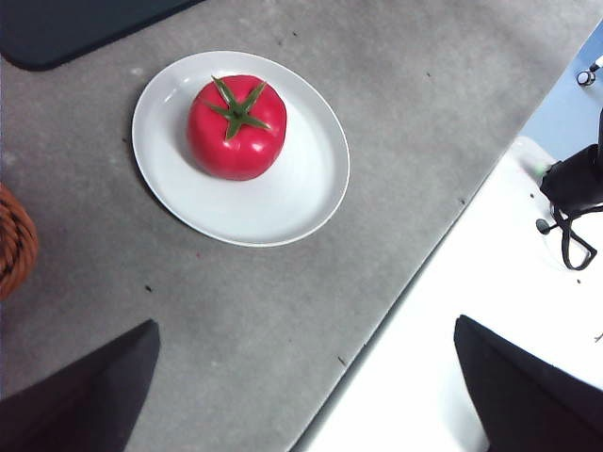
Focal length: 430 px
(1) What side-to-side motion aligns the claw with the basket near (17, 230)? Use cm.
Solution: 16.3 centimeters left
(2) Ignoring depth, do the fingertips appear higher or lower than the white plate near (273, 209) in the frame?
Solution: Lower
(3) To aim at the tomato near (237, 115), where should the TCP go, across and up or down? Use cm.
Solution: 5.5 centimeters left / 3.6 centimeters up
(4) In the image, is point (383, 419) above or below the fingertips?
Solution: Below
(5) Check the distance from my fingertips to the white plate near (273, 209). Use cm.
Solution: Around 25.4 centimeters
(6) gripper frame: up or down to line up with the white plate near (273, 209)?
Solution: Down
